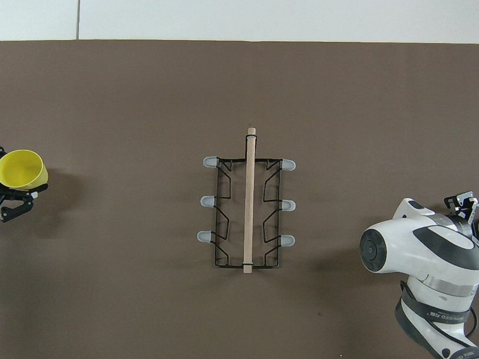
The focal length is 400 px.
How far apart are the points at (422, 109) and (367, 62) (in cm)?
16.0
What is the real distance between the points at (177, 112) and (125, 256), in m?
0.331
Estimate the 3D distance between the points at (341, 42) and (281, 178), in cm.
33.5
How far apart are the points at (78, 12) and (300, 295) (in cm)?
79.9
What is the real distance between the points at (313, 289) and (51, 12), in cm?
84.5
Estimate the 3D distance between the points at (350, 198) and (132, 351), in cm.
55.0
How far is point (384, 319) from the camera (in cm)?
83.6
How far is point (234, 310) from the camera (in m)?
0.838
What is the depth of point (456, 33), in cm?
90.3
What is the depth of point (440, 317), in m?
0.599
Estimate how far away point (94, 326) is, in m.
0.829
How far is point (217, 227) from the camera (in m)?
0.855
